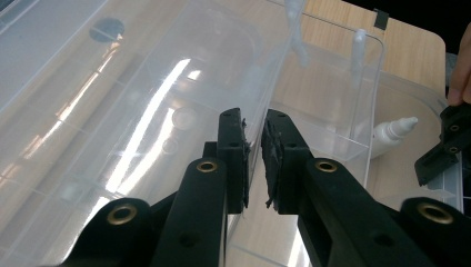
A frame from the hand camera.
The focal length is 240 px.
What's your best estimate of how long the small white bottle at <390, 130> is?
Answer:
5.1 cm
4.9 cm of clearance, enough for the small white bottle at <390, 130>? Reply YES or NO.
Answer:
YES
